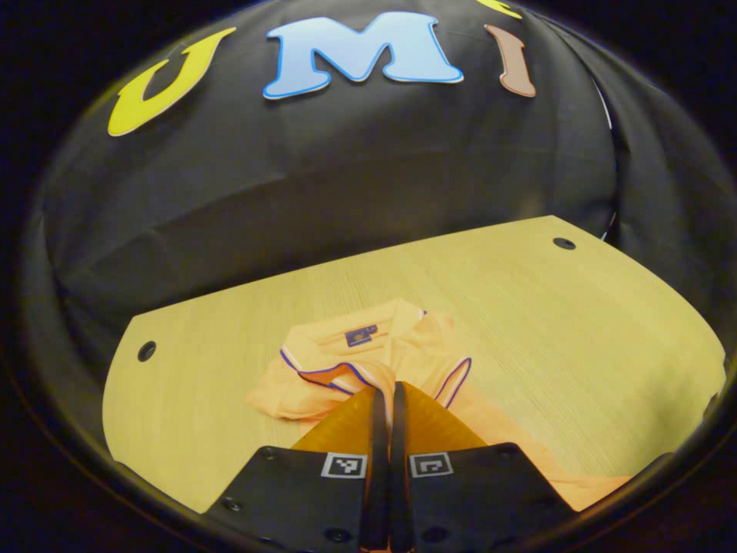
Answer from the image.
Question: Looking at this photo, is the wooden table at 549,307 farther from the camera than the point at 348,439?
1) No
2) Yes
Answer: 2

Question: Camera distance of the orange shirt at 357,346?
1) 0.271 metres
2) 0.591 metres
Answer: 1

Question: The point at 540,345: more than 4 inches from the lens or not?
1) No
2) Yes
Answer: 2

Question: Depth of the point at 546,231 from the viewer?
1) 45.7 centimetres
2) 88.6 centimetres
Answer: 1

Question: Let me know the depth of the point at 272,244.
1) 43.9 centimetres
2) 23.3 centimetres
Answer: 1

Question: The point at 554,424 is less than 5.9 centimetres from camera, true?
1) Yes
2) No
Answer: 2

